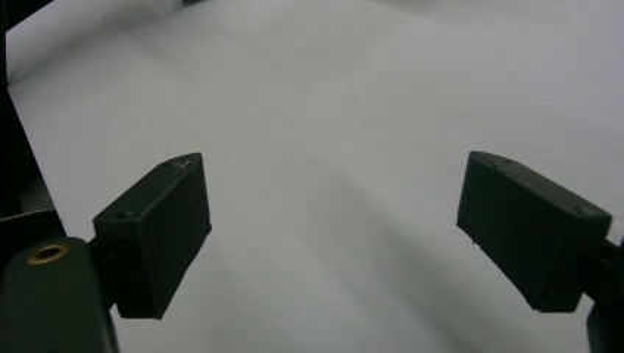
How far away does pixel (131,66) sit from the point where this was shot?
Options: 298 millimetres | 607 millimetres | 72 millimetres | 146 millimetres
298 millimetres
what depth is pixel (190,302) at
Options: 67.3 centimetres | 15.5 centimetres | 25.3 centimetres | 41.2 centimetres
15.5 centimetres
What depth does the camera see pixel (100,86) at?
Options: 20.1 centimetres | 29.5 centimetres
29.5 centimetres
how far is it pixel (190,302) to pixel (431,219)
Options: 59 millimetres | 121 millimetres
121 millimetres
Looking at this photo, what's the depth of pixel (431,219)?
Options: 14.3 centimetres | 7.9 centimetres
14.3 centimetres
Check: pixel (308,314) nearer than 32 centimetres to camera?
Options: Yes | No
Yes
